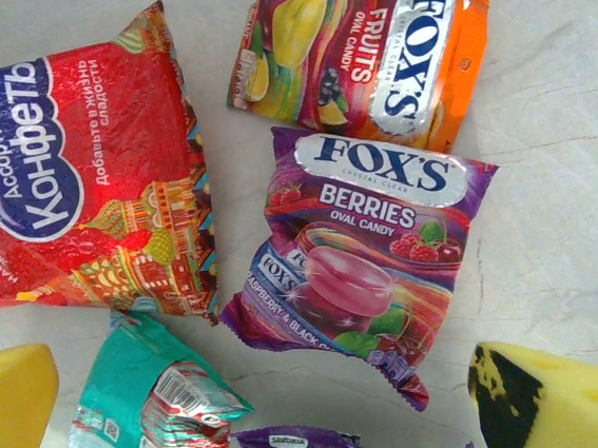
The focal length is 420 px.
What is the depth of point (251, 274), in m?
0.24
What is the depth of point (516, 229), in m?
0.24
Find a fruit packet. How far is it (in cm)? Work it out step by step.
Position in the image: (352, 275)
Opposite edges: (325, 349), (386, 143)
Size in the image = √((386 - 325)² + (349 - 143)²) = 215 px
Real size ≈ 12.2 cm
Distance from the camera = focal length × real size / size in the image = 420 × 12.2 / 215 = 23.8 cm
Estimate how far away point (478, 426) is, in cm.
23.8
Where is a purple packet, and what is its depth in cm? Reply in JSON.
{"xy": [283, 442], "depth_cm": 25.2}
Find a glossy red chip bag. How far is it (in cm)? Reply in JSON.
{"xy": [66, 171], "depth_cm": 26.1}
